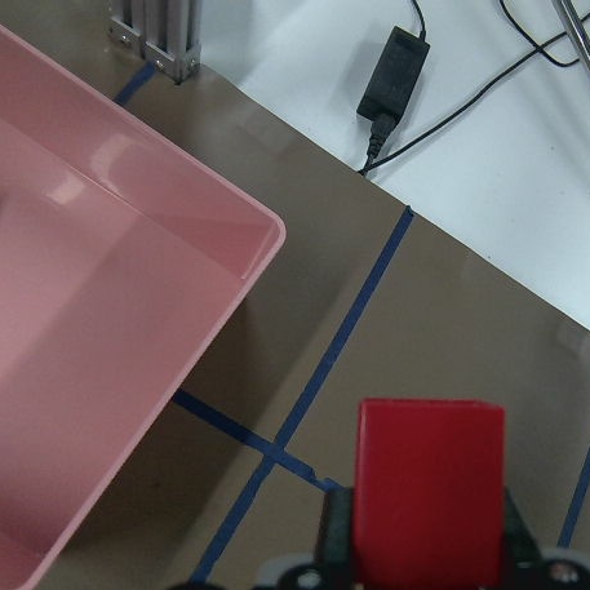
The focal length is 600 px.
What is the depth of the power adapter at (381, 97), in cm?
60.0
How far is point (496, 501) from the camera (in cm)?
13.0
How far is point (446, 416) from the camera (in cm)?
13.1
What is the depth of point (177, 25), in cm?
43.2
